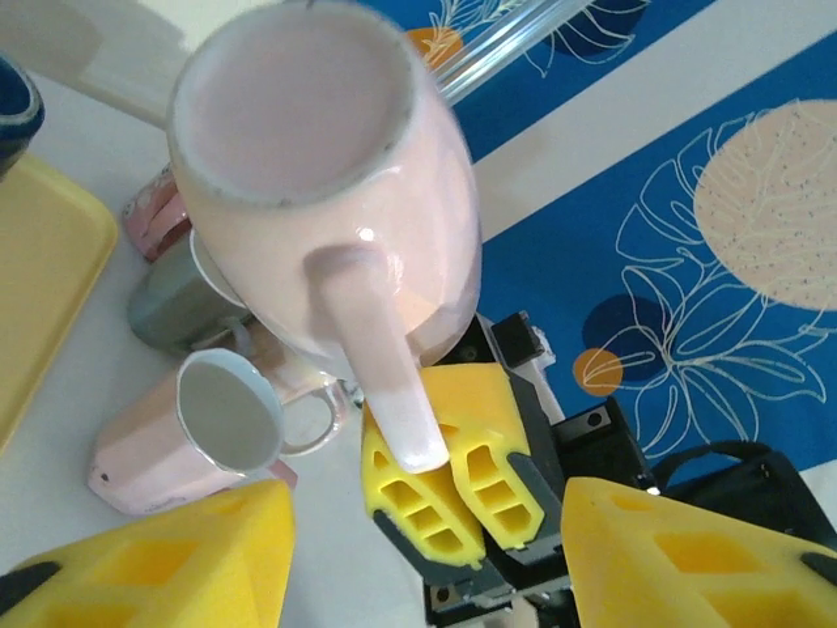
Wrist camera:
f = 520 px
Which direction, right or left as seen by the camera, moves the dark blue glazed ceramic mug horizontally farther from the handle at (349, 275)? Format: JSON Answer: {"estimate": "left"}
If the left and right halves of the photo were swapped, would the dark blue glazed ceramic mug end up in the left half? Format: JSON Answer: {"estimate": "no"}
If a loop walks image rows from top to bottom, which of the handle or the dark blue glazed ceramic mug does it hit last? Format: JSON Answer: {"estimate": "the handle"}
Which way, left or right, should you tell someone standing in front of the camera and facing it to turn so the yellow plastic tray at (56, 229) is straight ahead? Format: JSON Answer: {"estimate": "right"}
